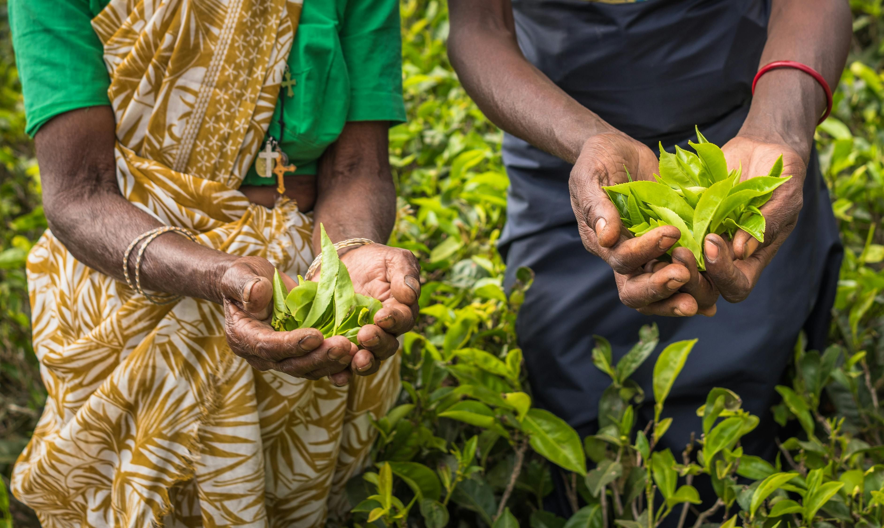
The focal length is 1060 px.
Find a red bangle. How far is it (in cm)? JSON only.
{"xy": [804, 71], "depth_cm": 131.2}
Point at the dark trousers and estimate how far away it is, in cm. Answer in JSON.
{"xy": [718, 349], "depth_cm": 144.1}
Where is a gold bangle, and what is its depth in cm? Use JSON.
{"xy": [141, 255], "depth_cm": 121.2}
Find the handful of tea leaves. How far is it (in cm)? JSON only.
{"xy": [697, 197], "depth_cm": 110.4}
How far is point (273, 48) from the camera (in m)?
1.300
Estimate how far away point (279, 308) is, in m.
1.121
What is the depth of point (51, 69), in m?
1.219
